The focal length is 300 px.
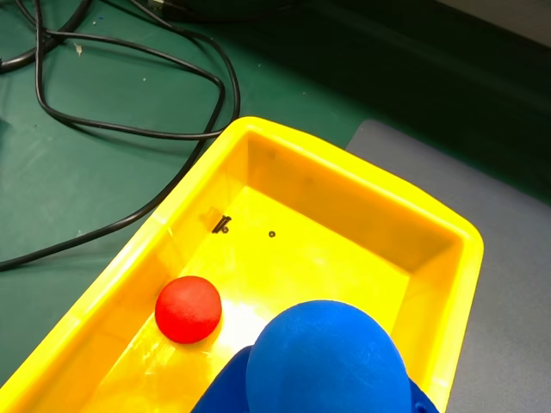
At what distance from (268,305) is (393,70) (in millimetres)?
288

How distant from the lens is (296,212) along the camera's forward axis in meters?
0.24

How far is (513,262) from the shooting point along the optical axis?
0.770 feet

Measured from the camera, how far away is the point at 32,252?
0.703ft

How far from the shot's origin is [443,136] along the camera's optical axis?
29.1 cm

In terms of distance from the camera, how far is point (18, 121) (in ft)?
0.87

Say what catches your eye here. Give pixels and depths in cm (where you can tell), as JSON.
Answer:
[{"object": "yellow bin", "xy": [362, 168], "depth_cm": 19.7}, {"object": "blue ball", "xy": [327, 362]}]

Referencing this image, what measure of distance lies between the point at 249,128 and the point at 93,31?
0.848ft

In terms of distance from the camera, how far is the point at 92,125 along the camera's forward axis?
0.26 meters

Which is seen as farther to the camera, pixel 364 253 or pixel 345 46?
pixel 345 46

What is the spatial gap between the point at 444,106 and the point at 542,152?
0.10 meters

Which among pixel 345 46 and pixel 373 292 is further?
pixel 345 46

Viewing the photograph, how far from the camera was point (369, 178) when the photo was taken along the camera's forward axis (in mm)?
194

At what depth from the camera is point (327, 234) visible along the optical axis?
23.7 centimetres

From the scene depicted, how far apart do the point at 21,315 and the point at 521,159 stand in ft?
1.41

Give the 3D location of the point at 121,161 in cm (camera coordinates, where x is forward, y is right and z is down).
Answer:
(25.5, -12.9, -4.2)

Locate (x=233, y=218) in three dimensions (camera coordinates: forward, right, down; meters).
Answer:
(0.236, -0.032, 0.006)
